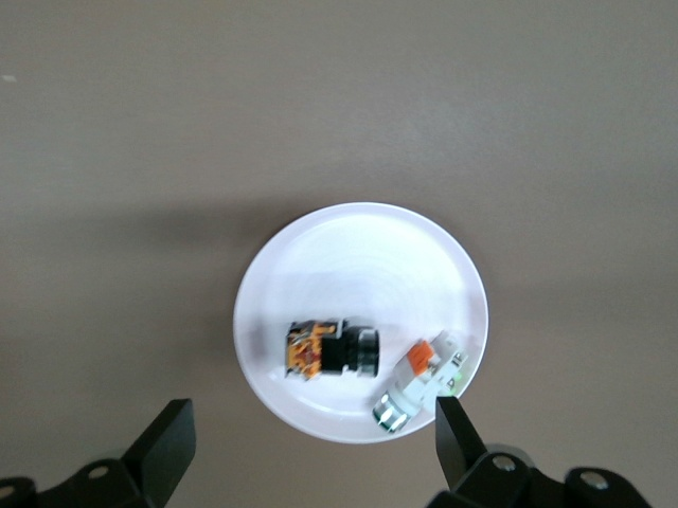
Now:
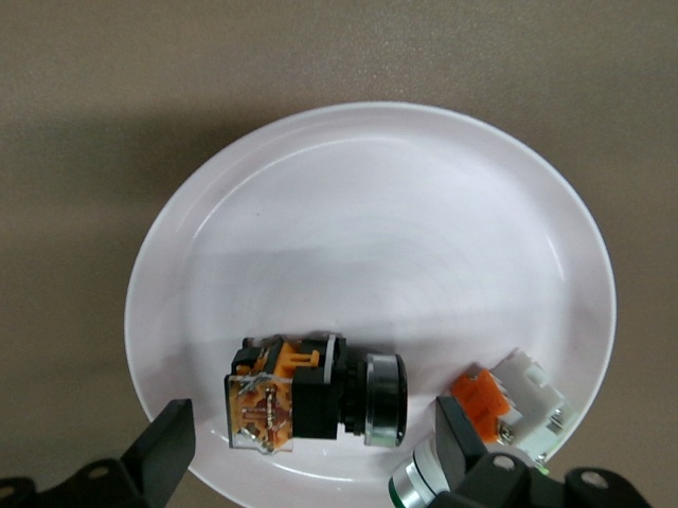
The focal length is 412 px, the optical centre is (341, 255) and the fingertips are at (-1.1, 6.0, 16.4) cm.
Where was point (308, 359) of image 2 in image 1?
[328, 329]
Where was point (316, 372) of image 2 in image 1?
[333, 335]
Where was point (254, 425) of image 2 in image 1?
[299, 364]
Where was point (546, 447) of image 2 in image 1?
[452, 374]
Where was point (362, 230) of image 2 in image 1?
[357, 262]
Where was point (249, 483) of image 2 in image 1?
[291, 410]
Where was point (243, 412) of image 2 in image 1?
[293, 356]
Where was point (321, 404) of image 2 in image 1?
[337, 350]
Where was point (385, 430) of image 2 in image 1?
[368, 366]
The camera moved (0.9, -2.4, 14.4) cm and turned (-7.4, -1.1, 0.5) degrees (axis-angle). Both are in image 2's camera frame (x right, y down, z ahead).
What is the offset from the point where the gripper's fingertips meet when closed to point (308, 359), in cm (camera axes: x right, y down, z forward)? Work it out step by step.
Match in image 1: (328, 329)
Lens distortion: small
Corrected for the turn = (328, 329) rotated by (7.4, 1.1, -0.5) degrees = (336, 275)
Parallax in y = 275 - 359 = -84 px
Pixels from centre = 275 - 255 = 20 px
Depth = (focal length * move down - pixels from centre * move ahead) / parallax = (412 * (-2.4) - 20 * 14.4) / (-84) = (-988.8 - 288) / (-84) = -1276.8 / (-84) = 15.2 cm
Right of the camera = (x - centre x) * depth / focal length = (308 - 341) * 15.2 / 412 = -1.2 cm
Down from the camera = (y - centre y) * depth / focal length = (359 - 255) * 15.2 / 412 = 3.8 cm
From the fingertips = (right, down, depth) - fingertips = (-1.2, 3.8, 15.2) - (-1.1, 6.0, 16.4) = (-0.1, -2.2, -1.2) cm
If I closed now, would that point be between the fingertips? no
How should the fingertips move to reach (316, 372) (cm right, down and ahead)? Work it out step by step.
Match in image 1: (333, 335)
Lens distortion: small
Corrected for the turn = (333, 335) rotated by (7.4, 1.1, -0.5) degrees = (341, 281)
Parallax in y = 281 - 372 = -91 px
Pixels from centre = 281 - 255 = 26 px
Depth = (focal length * move down - pixels from centre * move ahead) / parallax = (412 * (-2.4) - 26 * 14.4) / (-91) = (-988.8 - 374.4) / (-91) = -1363.2 / (-91) = 15.0 cm
Right of the camera = (x - centre x) * depth / focal length = (316 - 341) * 15.0 / 412 = -0.9 cm
Down from the camera = (y - centre y) * depth / focal length = (372 - 255) * 15.0 / 412 = 4.3 cm
From the fingertips = (right, down, depth) - fingertips = (-0.9, 4.3, 15.0) - (-1.1, 6.0, 16.4) = (0.2, -1.7, -1.4) cm
If I closed now, would that point be between the fingertips? no
